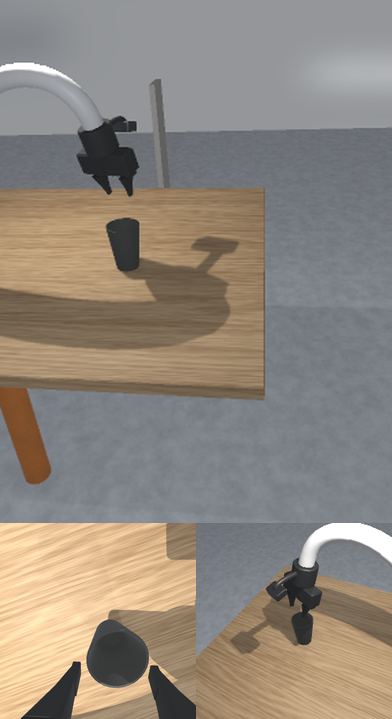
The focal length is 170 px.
estimated depth of the cup seen at <116, 655>: 284 mm
the point at <49, 592> camera range: 297 mm
the cup seen at <116, 655> distance from the point at <149, 541>: 204 mm
Distance (the point at <39, 625>, the point at <36, 599>): 47 mm
how much farther the point at <109, 696> is than the point at <149, 541>: 64 mm
d(the point at <49, 592>, the point at <48, 572>): 33 mm
direct distance the point at <109, 696>–the point at <48, 527>: 332 mm
